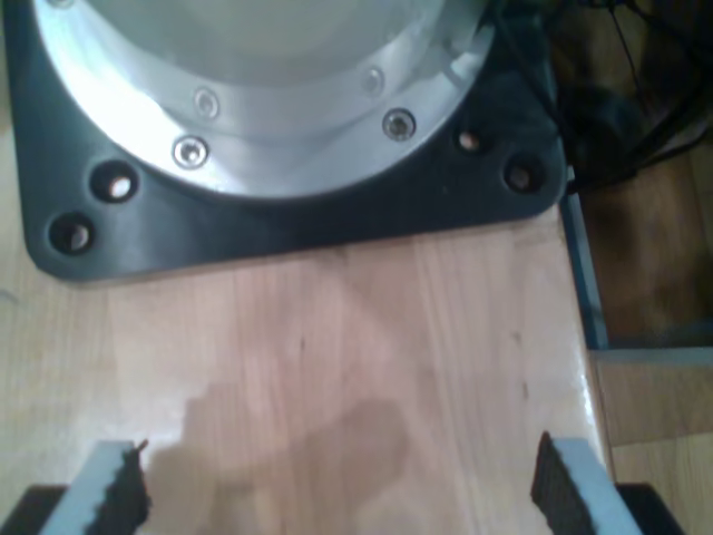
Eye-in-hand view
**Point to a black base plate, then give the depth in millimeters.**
(279, 223), 185 mm

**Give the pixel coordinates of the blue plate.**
can't see any blue plate

